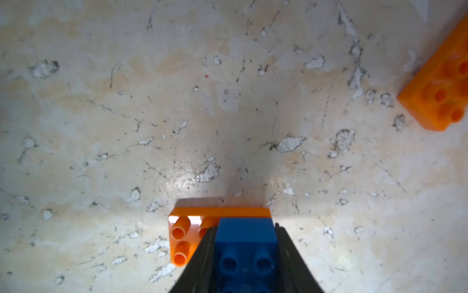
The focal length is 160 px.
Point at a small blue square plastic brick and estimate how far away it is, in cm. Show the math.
Position in the image: (246, 240)
Opposite edges: (214, 255), (277, 255)
Size in pixels = 277 - 214 = 63 px
Real size ≈ 2.9 cm
Depth = focal length × real size / size in pixels = 160 × 2.9 / 63 = 7.4 cm
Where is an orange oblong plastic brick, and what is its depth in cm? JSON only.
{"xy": [433, 97], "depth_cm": 9.2}
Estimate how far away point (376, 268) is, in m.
0.132
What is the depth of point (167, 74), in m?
0.089
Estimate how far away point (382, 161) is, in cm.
11.0
